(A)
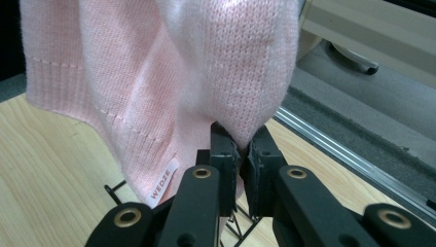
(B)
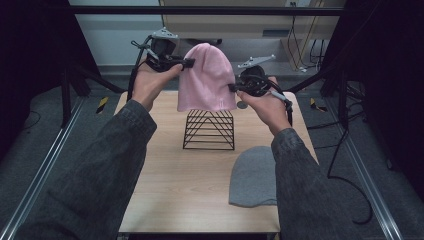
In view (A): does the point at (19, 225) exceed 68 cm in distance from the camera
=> no
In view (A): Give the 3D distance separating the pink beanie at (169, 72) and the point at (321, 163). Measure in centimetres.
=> 36.1 cm
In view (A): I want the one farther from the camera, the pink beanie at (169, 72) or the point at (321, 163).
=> the point at (321, 163)
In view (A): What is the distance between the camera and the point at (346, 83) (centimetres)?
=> 147.2 cm
